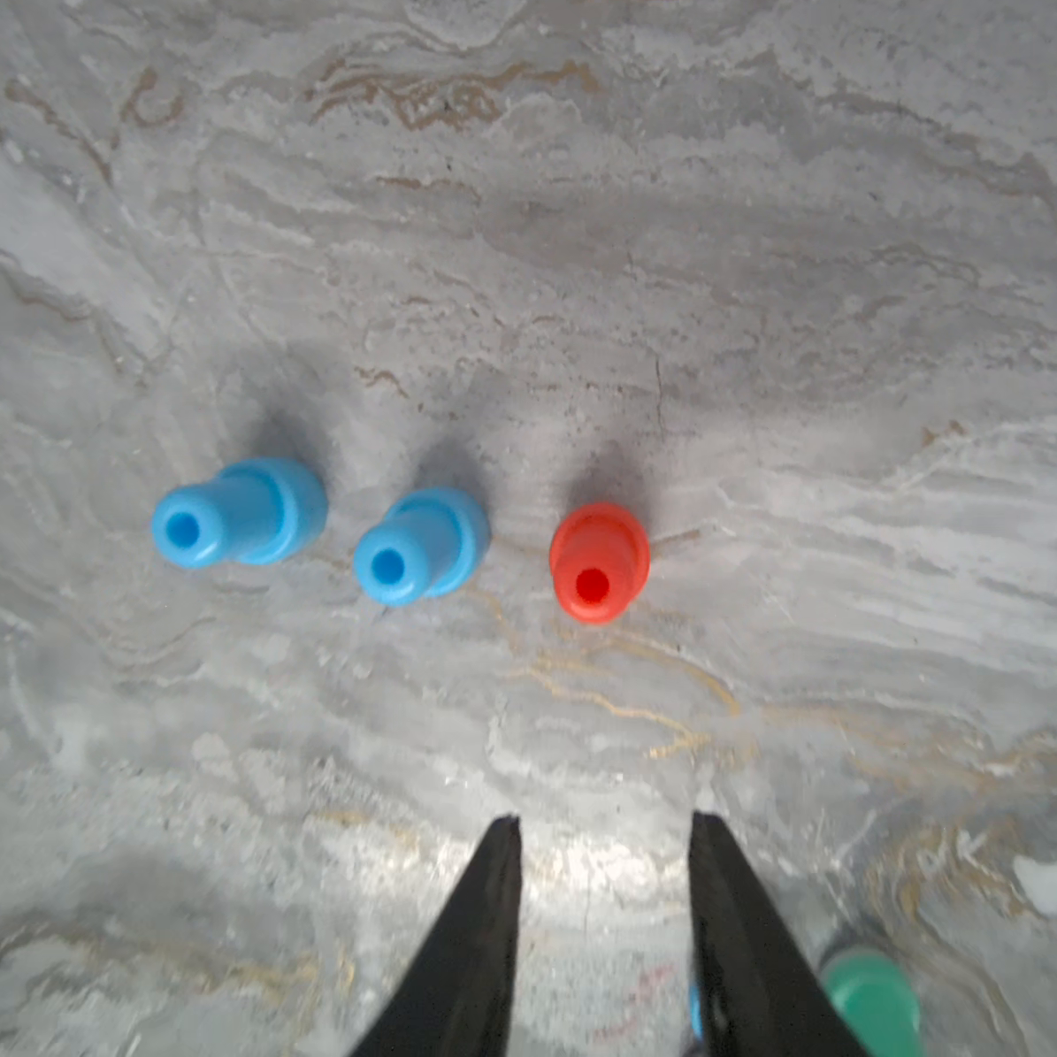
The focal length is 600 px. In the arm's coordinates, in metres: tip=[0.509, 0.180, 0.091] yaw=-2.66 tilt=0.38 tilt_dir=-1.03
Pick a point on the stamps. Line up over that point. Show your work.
Stamps: pixel (600, 562)
Going straight down, the gripper lands at: (621, 678)
Gap right in the image: about -0.005 m
Gap up in the image: about 0.038 m
Image right, in the arm's axes = (cos(yaw), sin(yaw)) = (cos(-2.66), sin(-2.66)) = (-0.886, -0.463)
Image up, in the arm's axes = (-sin(yaw), cos(yaw)) = (0.463, -0.886)
Move = gap right * image right + gap up * image up = -0.005 * (-0.886, -0.463) + 0.038 * (0.463, -0.886) = (0.022, -0.031) m
Target = tip + move = (0.509, 0.180) + (0.022, -0.031) = (0.531, 0.149) m
Distance to move = sqrt(0.022^2 + (-0.031)^2) = 0.038 m
Already lined up (within 0.02 m)? 0.038 >= 0.02, so no
